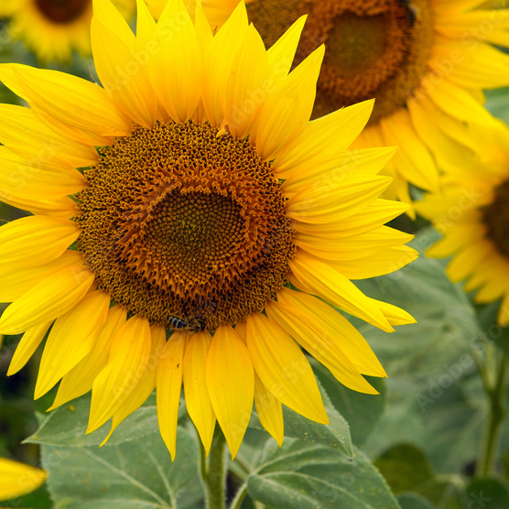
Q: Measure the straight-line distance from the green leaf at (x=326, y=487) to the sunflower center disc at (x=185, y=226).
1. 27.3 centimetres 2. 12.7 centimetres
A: 2
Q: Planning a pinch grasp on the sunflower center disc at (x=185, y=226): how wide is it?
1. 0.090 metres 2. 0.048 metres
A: 1
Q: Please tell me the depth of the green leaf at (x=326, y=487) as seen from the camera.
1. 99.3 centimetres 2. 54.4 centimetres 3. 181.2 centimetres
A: 2
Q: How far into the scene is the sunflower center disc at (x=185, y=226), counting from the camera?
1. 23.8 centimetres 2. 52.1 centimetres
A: 2
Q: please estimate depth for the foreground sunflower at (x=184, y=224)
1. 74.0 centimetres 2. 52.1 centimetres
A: 2
